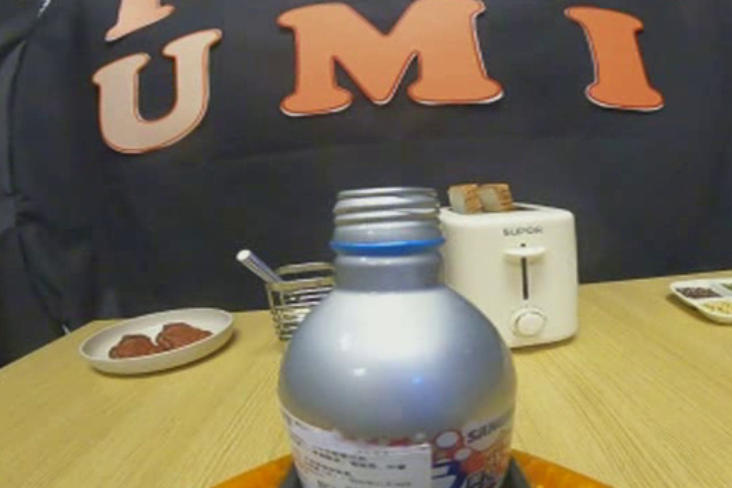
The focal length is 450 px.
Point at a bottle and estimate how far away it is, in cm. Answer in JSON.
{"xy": [400, 361], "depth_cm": 9.6}
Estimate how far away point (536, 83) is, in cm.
60.3
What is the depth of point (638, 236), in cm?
66.7
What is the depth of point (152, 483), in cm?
22.6
